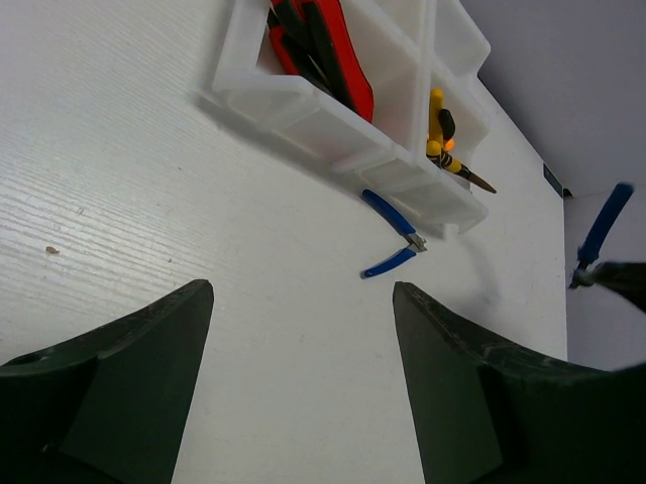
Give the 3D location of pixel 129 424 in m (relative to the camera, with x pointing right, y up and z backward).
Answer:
(-0.041, -0.039, -0.086)

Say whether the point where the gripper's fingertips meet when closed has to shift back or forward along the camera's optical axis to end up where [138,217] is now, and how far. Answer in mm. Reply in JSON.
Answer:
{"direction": "forward", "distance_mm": 120}

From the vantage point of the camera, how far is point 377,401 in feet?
1.30

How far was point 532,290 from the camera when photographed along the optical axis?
2.255ft

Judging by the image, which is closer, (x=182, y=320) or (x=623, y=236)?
(x=182, y=320)

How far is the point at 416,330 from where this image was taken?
11.6 centimetres

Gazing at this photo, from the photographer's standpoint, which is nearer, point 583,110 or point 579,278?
point 579,278

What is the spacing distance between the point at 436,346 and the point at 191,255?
0.23m

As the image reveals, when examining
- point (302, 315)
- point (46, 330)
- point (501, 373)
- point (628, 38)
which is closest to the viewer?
point (501, 373)

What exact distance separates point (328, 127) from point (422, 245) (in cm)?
21.2

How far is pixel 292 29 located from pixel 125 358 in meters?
0.30

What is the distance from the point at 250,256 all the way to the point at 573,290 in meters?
0.79

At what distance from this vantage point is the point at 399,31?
1.215 feet

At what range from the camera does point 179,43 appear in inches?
12.07

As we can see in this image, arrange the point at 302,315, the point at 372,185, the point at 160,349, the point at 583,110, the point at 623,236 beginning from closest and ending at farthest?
the point at 160,349
the point at 302,315
the point at 372,185
the point at 583,110
the point at 623,236

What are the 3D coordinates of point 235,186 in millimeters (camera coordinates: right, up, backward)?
(-65, 49, -323)

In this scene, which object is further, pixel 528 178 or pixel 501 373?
pixel 528 178

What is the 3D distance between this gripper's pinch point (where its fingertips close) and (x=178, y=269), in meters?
0.16

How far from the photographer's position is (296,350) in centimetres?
34.0

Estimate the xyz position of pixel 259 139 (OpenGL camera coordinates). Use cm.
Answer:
(-4.8, 9.3, -34.5)

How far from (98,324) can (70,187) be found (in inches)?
3.44

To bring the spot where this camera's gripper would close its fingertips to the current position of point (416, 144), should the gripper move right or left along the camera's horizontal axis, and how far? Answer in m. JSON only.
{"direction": "right", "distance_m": 0.097}

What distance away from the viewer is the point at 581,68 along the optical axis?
0.62m

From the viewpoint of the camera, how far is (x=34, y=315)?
0.734ft

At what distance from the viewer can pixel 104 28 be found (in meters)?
0.27

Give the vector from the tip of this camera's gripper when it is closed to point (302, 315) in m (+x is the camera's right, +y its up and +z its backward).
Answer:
(-0.006, -0.044, -0.199)
